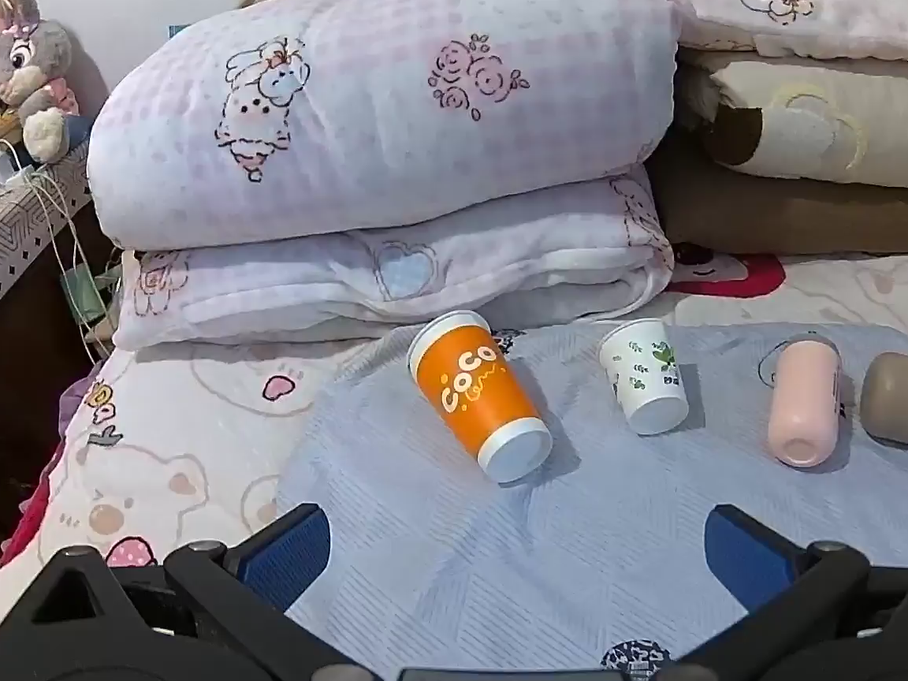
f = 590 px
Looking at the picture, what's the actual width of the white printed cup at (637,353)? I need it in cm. Close to 5.6 cm.
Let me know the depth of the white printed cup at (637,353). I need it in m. Roughly 0.479 m from the viewpoint.
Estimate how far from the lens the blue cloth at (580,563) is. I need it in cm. About 40.6 cm from the camera.
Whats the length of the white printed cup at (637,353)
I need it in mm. 97 mm end to end.
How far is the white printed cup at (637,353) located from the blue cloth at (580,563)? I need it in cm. About 17.8 cm apart.
